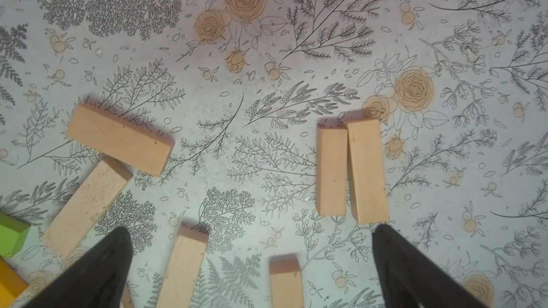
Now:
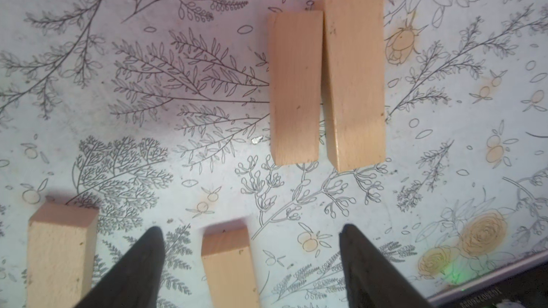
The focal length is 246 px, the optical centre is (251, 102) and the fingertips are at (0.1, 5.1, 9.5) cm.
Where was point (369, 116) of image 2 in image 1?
[377, 189]
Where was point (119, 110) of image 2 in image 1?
[232, 173]
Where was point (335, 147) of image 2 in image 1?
[356, 207]
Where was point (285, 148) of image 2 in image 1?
[325, 204]
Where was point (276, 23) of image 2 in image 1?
[321, 132]
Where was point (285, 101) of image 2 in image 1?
[326, 176]
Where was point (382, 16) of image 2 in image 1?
[380, 131]
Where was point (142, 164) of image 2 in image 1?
[239, 207]
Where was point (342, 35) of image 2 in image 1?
[358, 141]
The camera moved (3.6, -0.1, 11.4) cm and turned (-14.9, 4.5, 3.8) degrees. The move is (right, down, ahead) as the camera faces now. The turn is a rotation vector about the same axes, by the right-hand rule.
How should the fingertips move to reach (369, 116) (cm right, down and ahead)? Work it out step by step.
Same point in image 1: (377, 189)
Lens distortion: small
Corrected for the turn = (377, 189) rotated by (14.9, -4.5, -3.8) degrees = (351, 113)
Shift in x = 351 − 369 = -18 px
Pixels from centre = 351 − 251 = 100 px
Depth = (focal length × move right − pixels from centre × move ahead) ÷ shift = (246 × 3.6 − 100 × 11.4) ÷ (-18) = (885.6 − 1140) ÷ (-18) = -254.4 ÷ (-18) = 14.1 cm
Right of the camera = (x − centre x) × depth ÷ focal length = (369 − 251) × 14.1 ÷ 246 = 6.8 cm
Down from the camera = (y − centre y) × depth ÷ focal length = (116 − 102) × 14.1 ÷ 246 = 0.8 cm
From the fingertips = (right, down, depth) − fingertips = (6.8, 0.8, 14.1) − (0.1, 5.1, 9.5) = (6.7, -4.3, 4.6) cm
If I closed now, would that point be between the fingertips? no
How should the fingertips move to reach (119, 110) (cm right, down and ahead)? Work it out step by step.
Same point in image 1: (232, 173)
Lens distortion: small
Corrected for the turn = (232, 173) rotated by (14.9, -4.5, -3.8) degrees = (216, 109)
Shift in x = 216 − 119 = 97 px
Pixels from centre = 216 − 251 = -35 px
Depth = (focal length × move right − pixels from centre × move ahead) ÷ shift = (246 × 3.6 − (-35) × 11.4) ÷ 97 = (885.6 − (-399)) ÷ 97 = 1284.6 ÷ 97 = 13.2 cm
Right of the camera = (x − centre x) × depth ÷ focal length = (119 − 251) × 13.2 ÷ 246 = -7.1 cm
Down from the camera = (y − centre y) × depth ÷ focal length = (110 − 102) × 13.2 ÷ 246 = 0.4 cm
From the fingertips = (right, down, depth) − fingertips = (-7.1, 0.4, 13.2) − (0.1, 5.1, 9.5) = (-7.2, -4.7, 3.7) cm
If I closed now, would that point be between the fingertips? no
